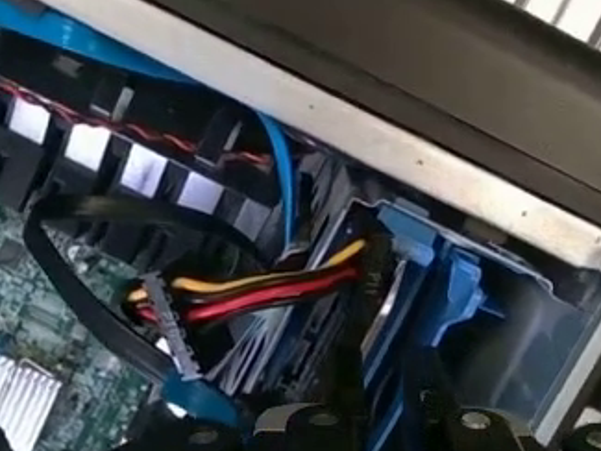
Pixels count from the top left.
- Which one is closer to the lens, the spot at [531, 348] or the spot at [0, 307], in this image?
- The spot at [531, 348].
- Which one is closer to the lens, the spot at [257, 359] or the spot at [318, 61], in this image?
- The spot at [318, 61].
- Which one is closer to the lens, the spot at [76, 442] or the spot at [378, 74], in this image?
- The spot at [378, 74].
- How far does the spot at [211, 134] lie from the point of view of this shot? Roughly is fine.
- Roughly 230 mm.
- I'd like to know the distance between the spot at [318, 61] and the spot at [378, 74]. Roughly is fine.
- Roughly 14 mm.
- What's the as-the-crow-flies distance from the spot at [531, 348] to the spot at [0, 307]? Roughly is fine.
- Roughly 242 mm.
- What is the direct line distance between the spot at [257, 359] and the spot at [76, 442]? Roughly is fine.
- Roughly 191 mm.
